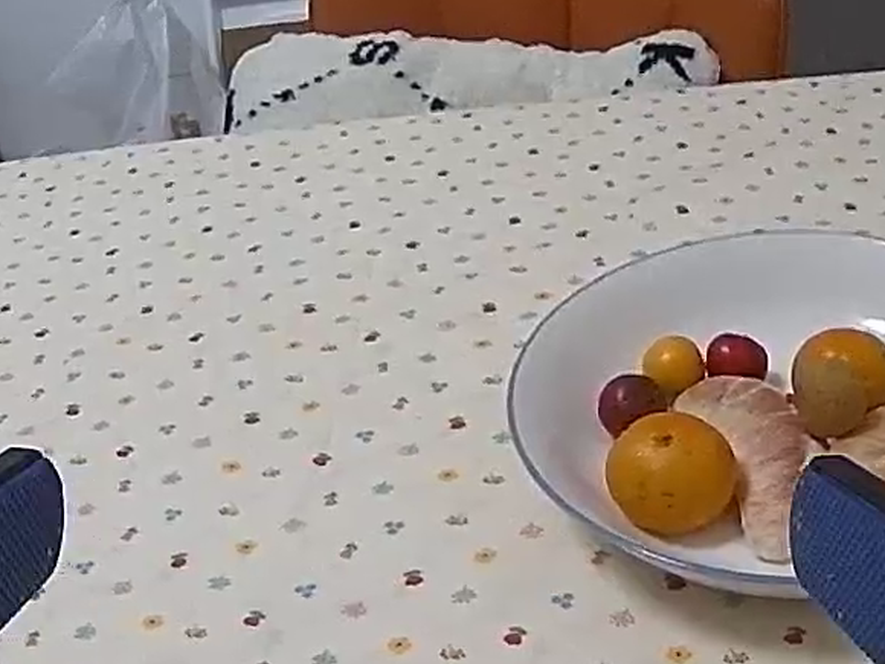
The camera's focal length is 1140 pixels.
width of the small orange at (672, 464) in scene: 4 cm
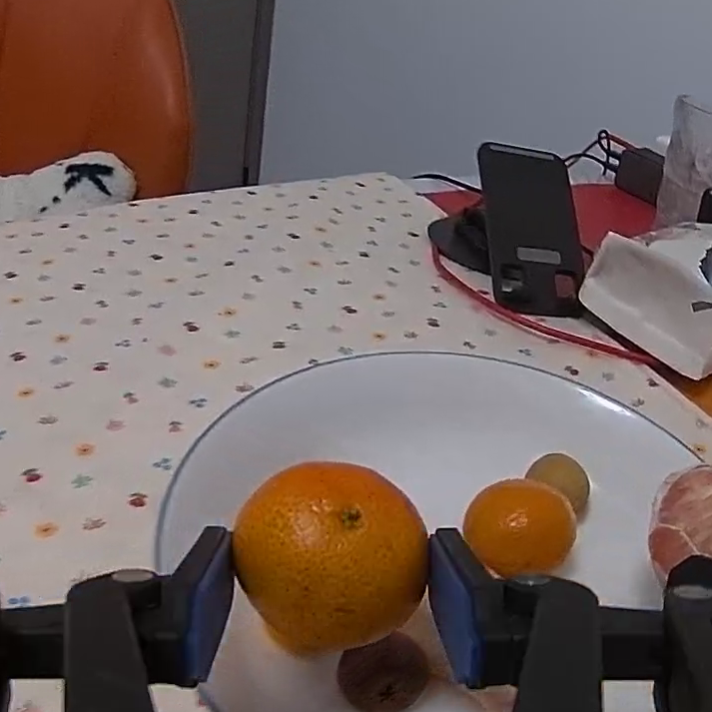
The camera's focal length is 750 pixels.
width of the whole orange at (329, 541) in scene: 4 cm
